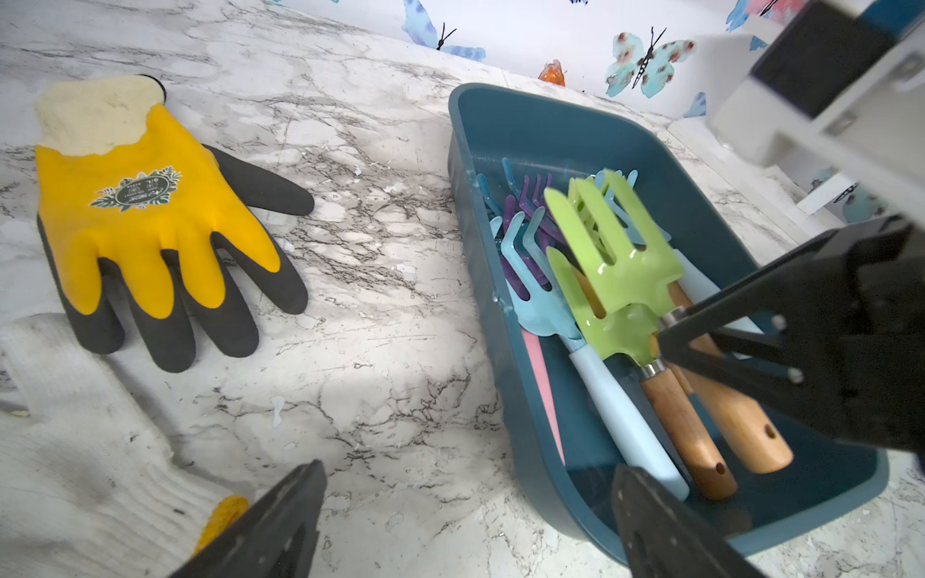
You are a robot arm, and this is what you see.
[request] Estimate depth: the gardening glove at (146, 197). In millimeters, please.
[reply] 200
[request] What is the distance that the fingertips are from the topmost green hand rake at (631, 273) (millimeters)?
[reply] 172
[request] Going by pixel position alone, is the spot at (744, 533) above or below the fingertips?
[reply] below
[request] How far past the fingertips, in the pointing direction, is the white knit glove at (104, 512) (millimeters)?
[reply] 20
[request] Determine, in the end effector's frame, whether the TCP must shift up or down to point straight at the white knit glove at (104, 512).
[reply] down
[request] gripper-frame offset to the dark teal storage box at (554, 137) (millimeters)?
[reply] right: 96 / up: 71 / forward: 329
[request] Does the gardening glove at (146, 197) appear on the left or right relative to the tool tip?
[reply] left
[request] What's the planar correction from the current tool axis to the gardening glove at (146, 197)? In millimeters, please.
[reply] left: 199 / up: 48
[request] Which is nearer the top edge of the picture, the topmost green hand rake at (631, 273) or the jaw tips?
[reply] the topmost green hand rake at (631, 273)
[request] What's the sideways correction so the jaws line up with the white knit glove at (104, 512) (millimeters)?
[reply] left: 152
